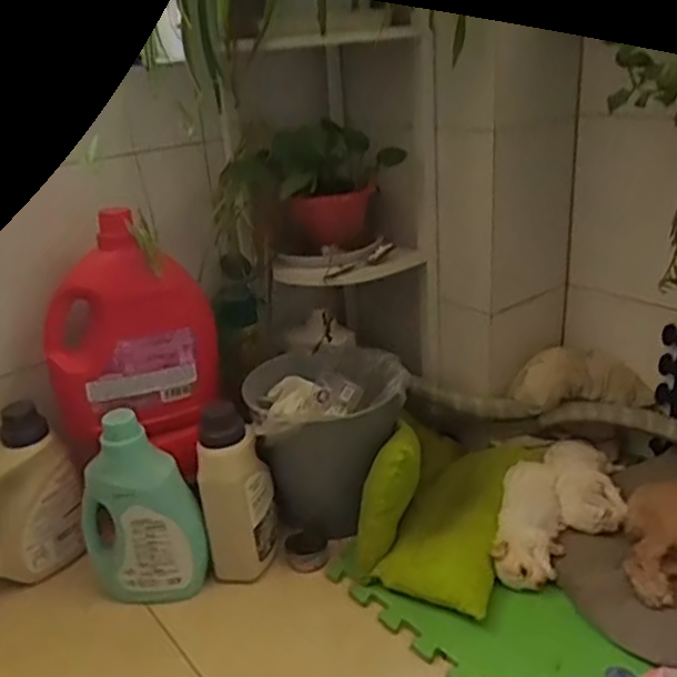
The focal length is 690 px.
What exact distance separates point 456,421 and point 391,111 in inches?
22.61

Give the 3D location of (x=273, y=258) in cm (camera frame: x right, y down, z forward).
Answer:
(-11.3, -13.9, 119.6)

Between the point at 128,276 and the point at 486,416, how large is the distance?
67.2 centimetres

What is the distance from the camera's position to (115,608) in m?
1.01

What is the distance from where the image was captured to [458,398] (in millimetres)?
1261

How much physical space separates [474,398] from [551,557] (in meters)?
0.32

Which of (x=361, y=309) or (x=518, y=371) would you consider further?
(x=361, y=309)

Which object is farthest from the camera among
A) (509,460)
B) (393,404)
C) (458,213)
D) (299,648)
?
(458,213)

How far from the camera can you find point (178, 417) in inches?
43.18

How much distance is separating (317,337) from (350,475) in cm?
28.8

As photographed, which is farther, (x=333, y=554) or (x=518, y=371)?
(x=518, y=371)

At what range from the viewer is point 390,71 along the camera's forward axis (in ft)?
3.94

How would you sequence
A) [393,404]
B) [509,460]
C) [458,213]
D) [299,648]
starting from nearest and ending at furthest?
1. [299,648]
2. [393,404]
3. [509,460]
4. [458,213]

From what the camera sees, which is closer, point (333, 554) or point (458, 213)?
point (333, 554)

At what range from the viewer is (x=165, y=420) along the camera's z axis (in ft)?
3.58

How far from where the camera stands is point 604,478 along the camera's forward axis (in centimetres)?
109.7

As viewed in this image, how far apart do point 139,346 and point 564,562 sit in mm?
720

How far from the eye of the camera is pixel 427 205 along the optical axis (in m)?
1.21

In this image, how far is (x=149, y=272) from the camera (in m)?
1.01

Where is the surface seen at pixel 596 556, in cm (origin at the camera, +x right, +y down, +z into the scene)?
(38.6, 32.6, 103.2)

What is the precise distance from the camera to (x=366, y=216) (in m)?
1.26

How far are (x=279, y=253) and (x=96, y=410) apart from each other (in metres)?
0.39

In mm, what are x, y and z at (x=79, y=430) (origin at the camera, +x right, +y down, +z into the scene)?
(-398, 141, 1059)
